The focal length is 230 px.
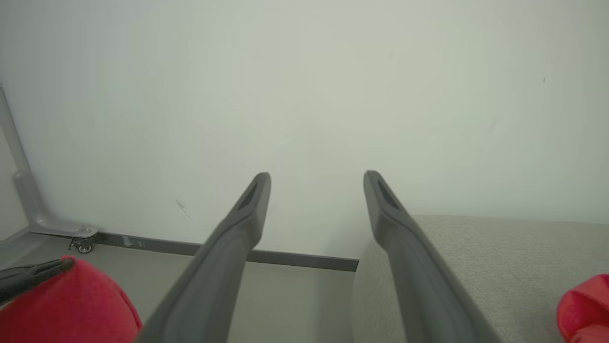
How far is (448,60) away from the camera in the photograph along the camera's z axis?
49.0cm

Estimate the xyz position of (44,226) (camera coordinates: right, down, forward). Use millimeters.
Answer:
(-844, 119, 717)

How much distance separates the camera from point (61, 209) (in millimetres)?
751

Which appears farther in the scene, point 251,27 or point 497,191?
point 497,191

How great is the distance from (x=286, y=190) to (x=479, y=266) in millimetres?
473

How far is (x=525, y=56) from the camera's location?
0.471 m

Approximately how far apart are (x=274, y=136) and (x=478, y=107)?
19.05 inches

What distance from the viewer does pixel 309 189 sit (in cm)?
66.5

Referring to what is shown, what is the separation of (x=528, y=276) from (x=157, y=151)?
0.812 meters

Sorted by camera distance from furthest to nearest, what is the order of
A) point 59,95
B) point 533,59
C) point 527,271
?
point 59,95, point 533,59, point 527,271

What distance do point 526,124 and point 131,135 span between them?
99.8 centimetres

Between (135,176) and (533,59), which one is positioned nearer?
(533,59)

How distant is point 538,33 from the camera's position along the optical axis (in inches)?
17.66

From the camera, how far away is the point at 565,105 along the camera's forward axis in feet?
1.658

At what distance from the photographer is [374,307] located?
374mm

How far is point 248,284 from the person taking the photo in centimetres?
71.0

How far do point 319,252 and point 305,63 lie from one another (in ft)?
1.805

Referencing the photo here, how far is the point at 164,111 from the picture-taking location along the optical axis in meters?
0.592

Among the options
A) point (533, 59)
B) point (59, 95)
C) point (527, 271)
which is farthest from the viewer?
point (59, 95)

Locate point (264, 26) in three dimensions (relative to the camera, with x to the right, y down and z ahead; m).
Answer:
(-0.086, -0.346, 0.492)

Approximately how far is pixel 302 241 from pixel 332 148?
0.321 m

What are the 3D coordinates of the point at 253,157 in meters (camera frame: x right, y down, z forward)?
(-0.140, -0.087, 0.632)

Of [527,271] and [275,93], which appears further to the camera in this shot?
[275,93]
